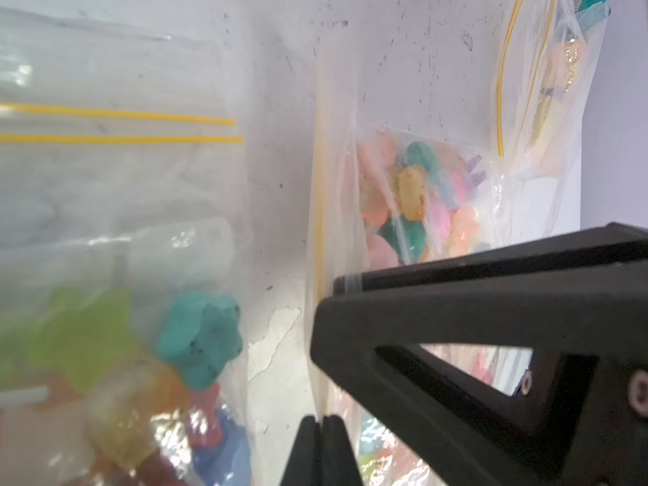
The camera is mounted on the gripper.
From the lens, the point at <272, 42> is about 4.7 inches away.
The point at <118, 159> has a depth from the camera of 3.4 inches.
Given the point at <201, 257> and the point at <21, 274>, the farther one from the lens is the point at <201, 257>.
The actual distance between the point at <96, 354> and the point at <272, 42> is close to 3.8 inches.
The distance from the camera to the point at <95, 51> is 3.3 inches.
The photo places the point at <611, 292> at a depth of 2.4 inches.
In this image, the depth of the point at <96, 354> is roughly 3.3 inches.
